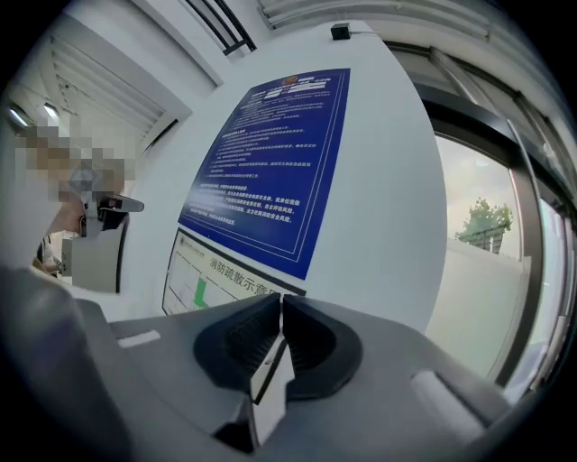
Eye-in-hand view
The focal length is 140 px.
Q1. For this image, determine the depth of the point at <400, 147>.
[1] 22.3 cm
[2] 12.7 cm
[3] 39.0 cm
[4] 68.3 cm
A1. [2] 12.7 cm

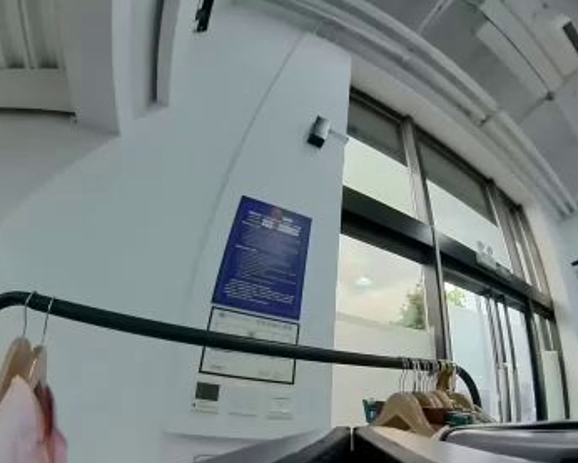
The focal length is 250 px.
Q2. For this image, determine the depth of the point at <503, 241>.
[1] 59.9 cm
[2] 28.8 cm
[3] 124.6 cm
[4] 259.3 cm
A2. [4] 259.3 cm

